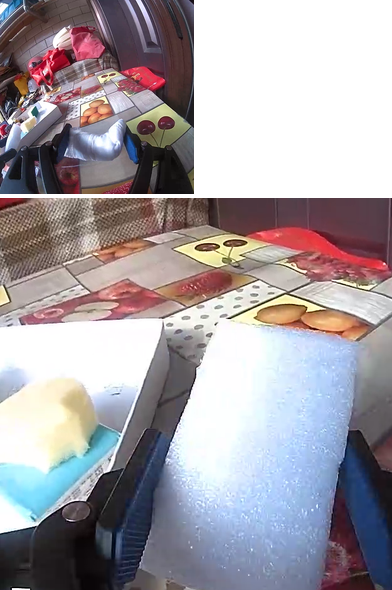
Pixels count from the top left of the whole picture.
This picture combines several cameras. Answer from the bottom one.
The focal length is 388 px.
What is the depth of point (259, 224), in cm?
92.7
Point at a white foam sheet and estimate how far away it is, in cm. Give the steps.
Location: (256, 464)
Opposite edges: (169, 448), (337, 479)
Apparent size = sqrt((337 - 169)**2 + (479 - 448)**2) = 171 px
Real size ~ 4.8 cm
Distance from the camera = focal length * real size / apparent size = 388 * 4.8 / 171 = 10.9 cm
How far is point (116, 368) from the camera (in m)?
0.312
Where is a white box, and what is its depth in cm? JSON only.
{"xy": [143, 388], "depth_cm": 22.8}
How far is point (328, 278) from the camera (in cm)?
46.5
